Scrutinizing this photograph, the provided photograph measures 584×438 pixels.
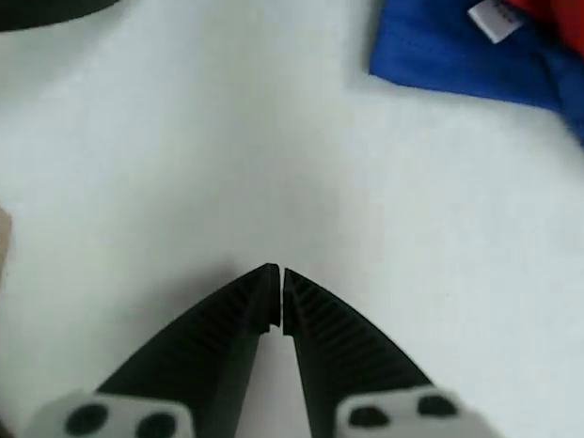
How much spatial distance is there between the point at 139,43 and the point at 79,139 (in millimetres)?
42

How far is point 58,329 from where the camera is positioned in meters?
0.153

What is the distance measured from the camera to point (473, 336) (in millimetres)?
136

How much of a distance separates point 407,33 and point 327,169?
0.054m

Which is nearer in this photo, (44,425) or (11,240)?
(44,425)

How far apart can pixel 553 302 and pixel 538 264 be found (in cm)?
1.2

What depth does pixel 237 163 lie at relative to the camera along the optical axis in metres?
0.151

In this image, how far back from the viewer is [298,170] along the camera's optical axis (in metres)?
0.148

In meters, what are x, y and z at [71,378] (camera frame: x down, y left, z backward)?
(0.056, 0.077, -0.151)

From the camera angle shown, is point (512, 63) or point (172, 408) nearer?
point (172, 408)

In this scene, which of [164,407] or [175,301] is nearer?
[164,407]

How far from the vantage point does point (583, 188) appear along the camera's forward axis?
13.5 cm

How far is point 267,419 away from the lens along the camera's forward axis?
137 millimetres

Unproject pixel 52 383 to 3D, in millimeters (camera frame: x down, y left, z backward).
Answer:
(58, 84, -151)

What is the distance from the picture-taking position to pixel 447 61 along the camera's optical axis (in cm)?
14.4

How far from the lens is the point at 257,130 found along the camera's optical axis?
0.497 ft

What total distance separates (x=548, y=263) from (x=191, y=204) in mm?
119

